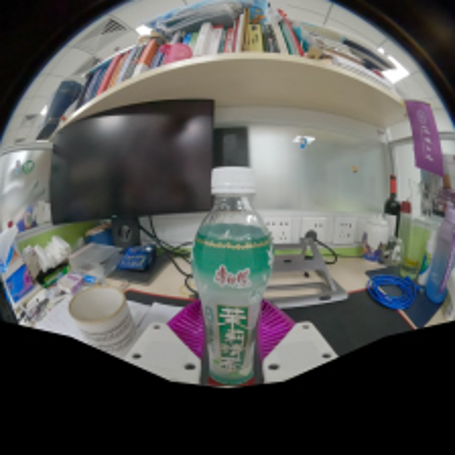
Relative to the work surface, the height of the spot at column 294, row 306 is 0 cm.
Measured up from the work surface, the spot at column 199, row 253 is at 17 cm.
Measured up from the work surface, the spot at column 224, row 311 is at 13 cm.
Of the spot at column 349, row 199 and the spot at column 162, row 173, the spot at column 349, row 199 is lower.
